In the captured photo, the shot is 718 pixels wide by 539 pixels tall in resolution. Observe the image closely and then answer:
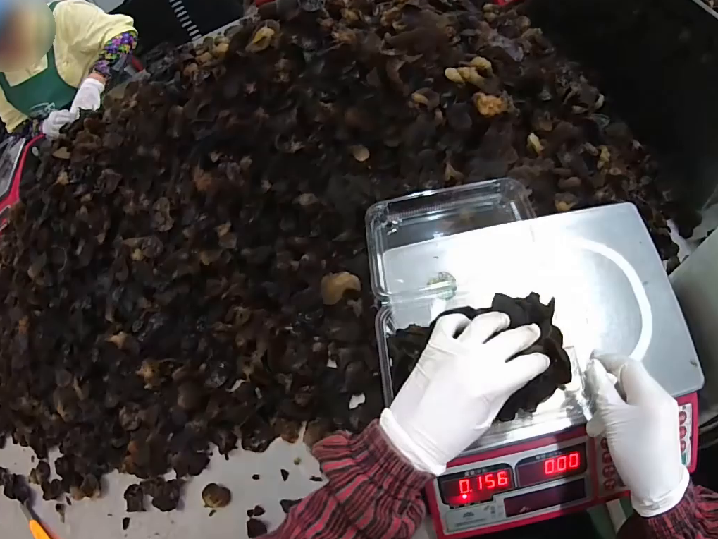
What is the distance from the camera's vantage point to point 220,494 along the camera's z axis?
0.471m

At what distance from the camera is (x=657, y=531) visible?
217 mm

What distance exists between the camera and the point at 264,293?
55.5cm

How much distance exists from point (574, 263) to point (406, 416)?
23.9 cm

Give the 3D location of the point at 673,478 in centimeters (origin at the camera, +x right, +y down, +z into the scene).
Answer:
(22.6, 14.5, 22.4)

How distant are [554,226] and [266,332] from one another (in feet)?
1.194

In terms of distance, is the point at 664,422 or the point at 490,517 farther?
the point at 490,517

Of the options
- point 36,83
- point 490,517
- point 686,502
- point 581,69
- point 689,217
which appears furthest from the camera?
point 36,83

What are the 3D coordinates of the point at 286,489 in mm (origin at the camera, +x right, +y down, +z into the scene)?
(-93, 258, 465)

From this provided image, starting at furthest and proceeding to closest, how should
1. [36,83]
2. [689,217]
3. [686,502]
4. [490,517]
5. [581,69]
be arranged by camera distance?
[36,83] → [581,69] → [689,217] → [490,517] → [686,502]

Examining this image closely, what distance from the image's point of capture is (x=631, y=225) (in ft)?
1.333

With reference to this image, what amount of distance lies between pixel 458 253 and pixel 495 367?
16.8cm

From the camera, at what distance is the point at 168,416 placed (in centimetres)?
53.3

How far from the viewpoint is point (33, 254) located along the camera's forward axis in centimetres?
53.5

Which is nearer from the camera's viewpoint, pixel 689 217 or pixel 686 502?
pixel 686 502

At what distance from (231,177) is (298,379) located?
27.6 cm

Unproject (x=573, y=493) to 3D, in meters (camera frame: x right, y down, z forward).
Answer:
(0.211, 0.220, 0.350)

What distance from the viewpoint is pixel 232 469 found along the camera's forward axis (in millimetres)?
499

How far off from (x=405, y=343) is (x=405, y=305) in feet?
0.218

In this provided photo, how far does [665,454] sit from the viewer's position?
23.2 centimetres

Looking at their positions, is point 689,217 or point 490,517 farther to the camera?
point 689,217

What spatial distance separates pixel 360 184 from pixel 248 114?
0.177 meters

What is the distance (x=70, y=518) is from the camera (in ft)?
1.684
